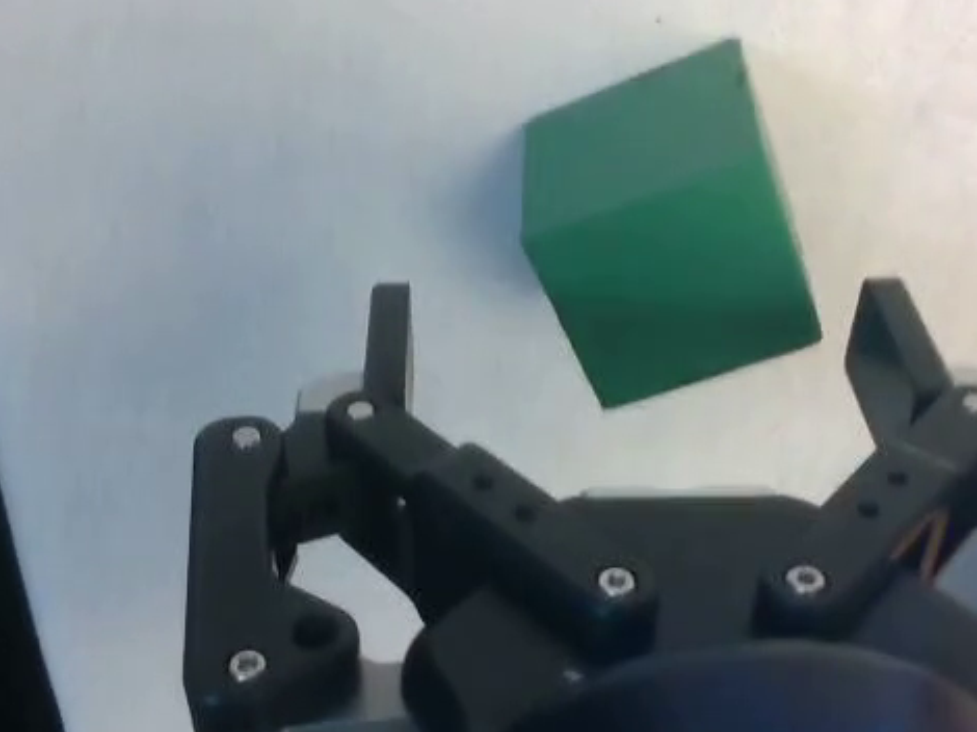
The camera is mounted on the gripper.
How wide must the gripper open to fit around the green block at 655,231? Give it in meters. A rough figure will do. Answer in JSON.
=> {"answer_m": 0.05}
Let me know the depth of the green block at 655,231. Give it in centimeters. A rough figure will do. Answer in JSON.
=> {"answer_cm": 25}
